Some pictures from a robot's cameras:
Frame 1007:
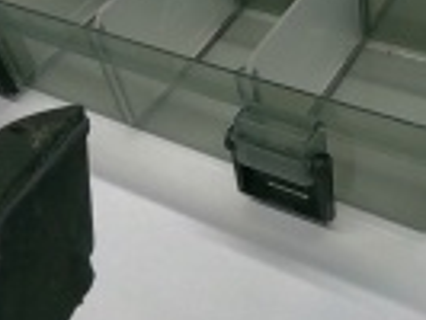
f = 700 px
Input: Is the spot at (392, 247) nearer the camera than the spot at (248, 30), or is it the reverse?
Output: spot at (392, 247)
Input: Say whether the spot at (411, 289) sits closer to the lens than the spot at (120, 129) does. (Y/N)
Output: Y
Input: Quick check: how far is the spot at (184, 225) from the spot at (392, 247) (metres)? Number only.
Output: 0.056
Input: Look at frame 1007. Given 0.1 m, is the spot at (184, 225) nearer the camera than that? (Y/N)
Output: N
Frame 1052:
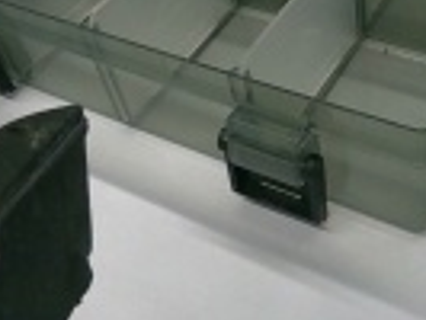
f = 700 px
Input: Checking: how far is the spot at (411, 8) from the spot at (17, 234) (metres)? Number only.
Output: 0.160
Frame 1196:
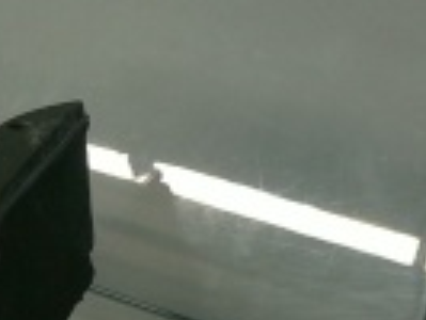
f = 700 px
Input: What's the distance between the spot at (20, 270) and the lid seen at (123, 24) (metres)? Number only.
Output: 0.069
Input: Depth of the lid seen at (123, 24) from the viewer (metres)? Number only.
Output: 0.132
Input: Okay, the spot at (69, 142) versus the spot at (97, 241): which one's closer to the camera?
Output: spot at (69, 142)
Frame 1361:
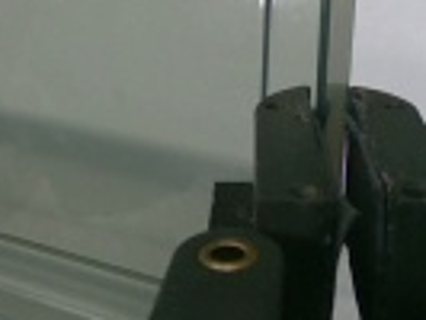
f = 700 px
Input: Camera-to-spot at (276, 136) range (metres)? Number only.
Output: 0.091
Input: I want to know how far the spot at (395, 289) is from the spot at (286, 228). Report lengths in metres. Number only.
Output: 0.014
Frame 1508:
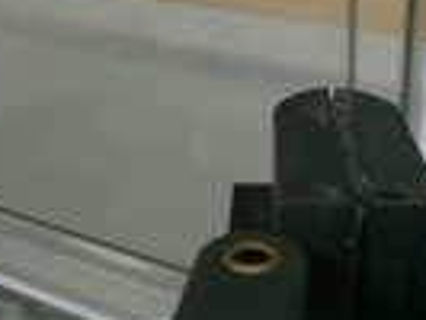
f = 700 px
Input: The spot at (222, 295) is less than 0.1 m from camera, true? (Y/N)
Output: Y
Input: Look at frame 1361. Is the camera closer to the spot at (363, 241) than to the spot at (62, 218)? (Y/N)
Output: Y
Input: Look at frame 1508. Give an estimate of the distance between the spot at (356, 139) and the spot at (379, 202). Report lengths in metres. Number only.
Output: 0.017
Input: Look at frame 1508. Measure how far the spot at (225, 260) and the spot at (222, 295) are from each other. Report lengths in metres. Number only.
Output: 0.005
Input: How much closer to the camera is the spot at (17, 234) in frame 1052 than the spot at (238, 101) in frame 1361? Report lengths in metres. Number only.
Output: 0.078
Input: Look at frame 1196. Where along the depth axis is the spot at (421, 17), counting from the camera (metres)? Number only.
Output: 0.113
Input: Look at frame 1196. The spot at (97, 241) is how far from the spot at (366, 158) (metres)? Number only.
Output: 0.042
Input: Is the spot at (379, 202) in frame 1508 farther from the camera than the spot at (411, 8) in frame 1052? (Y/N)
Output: N
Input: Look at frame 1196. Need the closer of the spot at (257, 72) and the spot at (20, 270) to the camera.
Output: spot at (20, 270)
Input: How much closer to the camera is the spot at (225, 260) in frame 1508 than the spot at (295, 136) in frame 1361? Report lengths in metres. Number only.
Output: 0.021
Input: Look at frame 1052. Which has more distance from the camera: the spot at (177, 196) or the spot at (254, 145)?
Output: spot at (177, 196)
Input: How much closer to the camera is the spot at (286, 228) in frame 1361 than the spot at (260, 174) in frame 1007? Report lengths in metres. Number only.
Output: 0.100
